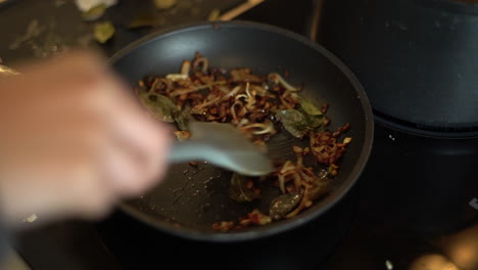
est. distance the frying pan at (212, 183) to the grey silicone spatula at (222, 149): 60 mm
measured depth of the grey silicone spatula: 735 mm
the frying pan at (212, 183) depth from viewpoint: 783 mm
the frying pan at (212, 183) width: 272 mm
